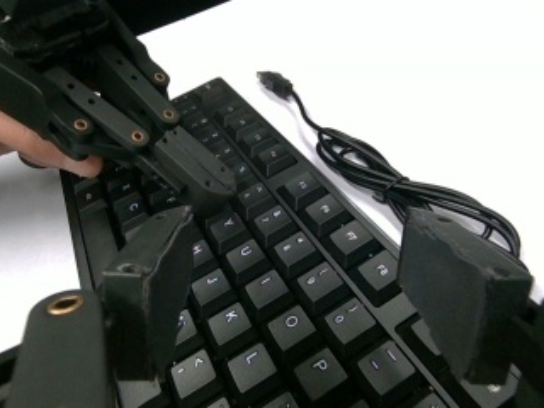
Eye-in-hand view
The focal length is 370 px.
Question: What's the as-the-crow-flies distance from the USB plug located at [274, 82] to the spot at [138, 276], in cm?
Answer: Somewhere around 22.7 centimeters.

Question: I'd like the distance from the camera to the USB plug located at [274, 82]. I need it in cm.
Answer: About 26.6 centimeters from the camera.

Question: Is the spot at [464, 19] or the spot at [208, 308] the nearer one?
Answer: The spot at [208, 308] is closest.

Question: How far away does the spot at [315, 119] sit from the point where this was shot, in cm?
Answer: 24.4 centimeters or so.

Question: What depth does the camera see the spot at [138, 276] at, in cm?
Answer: The spot at [138, 276] sits about 6.4 centimeters away.

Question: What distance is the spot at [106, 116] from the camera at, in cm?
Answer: About 15.1 centimeters.

